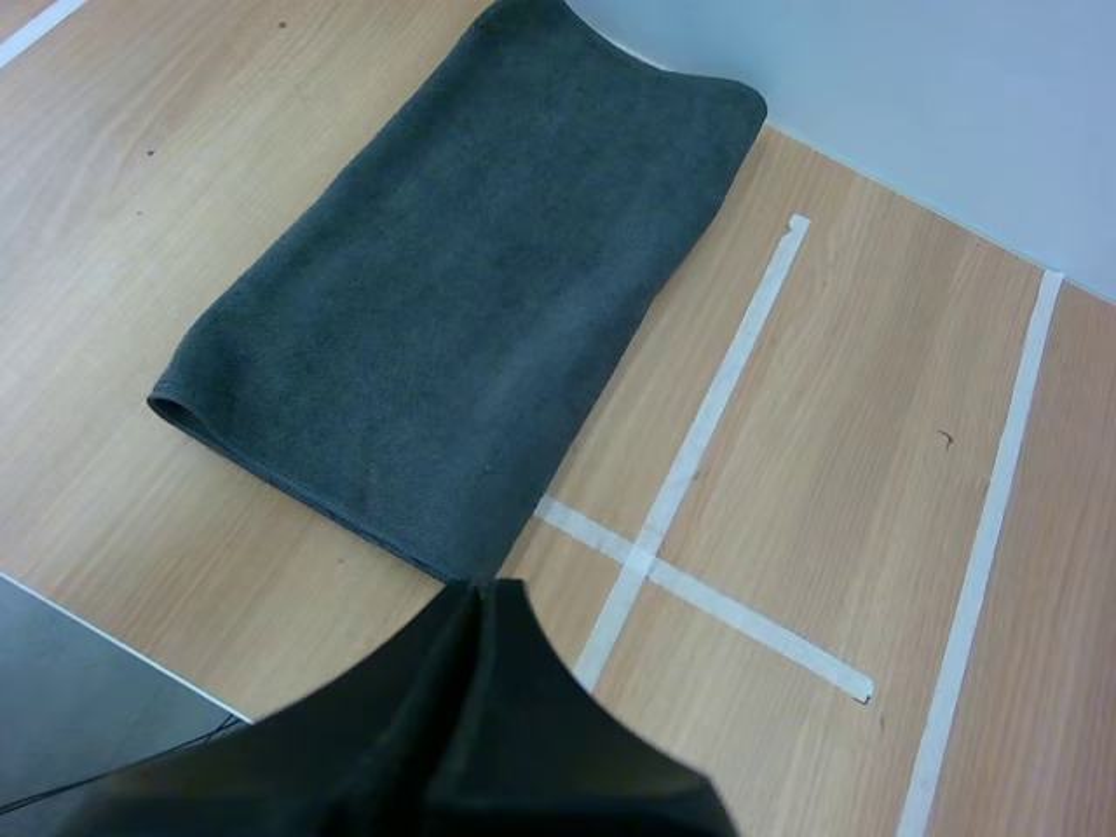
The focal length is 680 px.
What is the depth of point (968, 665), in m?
0.337
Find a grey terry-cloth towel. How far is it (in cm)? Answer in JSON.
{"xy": [405, 367], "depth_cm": 33.5}
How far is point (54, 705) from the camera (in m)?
0.746
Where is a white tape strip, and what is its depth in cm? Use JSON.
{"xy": [951, 675], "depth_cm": 33.4}
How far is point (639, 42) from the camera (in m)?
0.446
